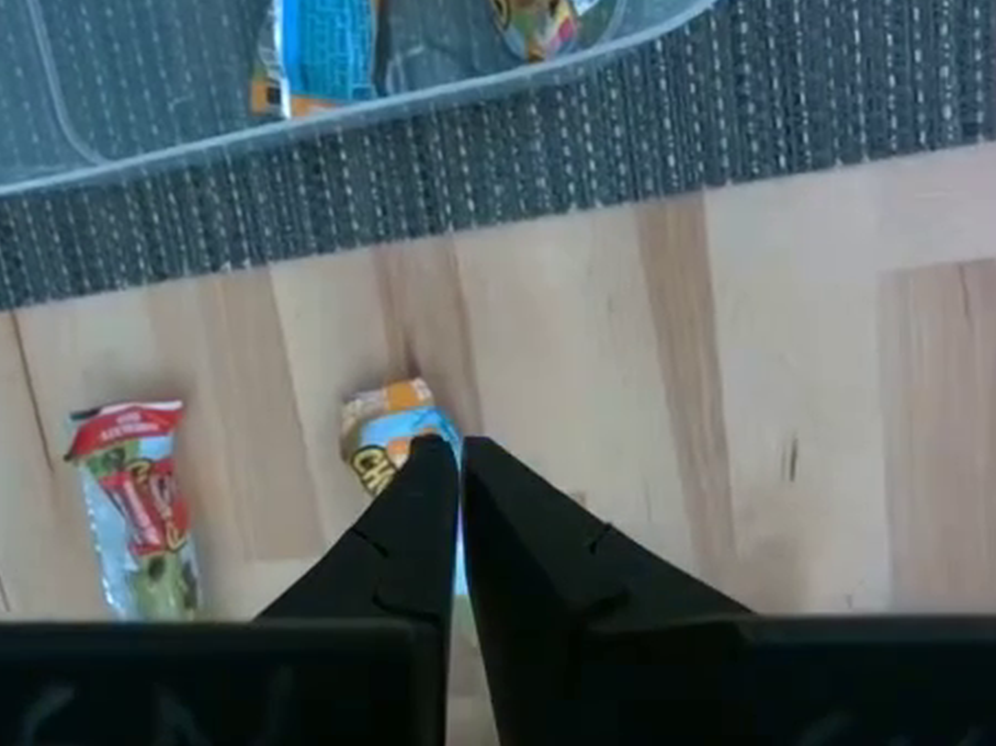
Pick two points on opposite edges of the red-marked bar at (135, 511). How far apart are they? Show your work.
Physical span ~ 3.1 cm
Opposite edges: (89, 516), (187, 507)
Span in pixels = sqrt((187 - 89)**2 + (516 - 507)**2) = 98 px
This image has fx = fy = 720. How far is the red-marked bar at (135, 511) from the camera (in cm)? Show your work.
Depth = focal length * physical span / span in pixels = 720 * 3.1 / 98 = 22.8 cm
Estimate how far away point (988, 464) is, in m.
0.21
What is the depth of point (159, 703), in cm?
3.4
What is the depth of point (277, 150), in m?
0.22
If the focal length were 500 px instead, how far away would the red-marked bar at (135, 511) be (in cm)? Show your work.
Depth = focal length * physical span / span in pixels = 500 * 3.1 / 98 = 15.8 cm
